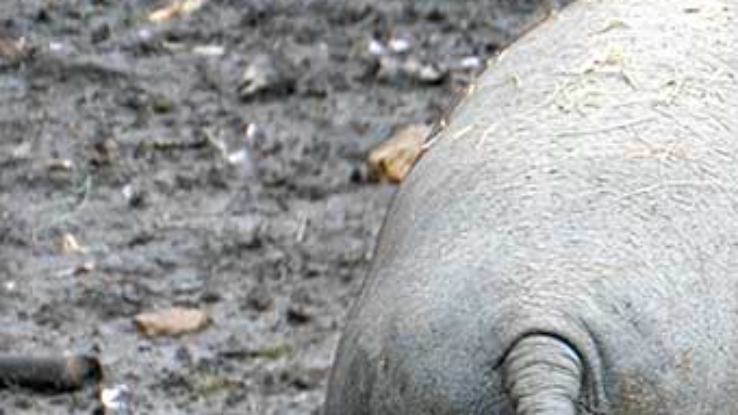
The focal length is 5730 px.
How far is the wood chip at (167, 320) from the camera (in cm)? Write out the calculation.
Edge pixels: (135, 327), (209, 317)
Actual size ≈ 22.9 cm
Apparent size = √((209 - 135)² + (327 - 317)²) = 75 px
Distance from the camera = focal length · actual size / apparent size = 5730 · 22.9 / 75 = 1749.6 cm
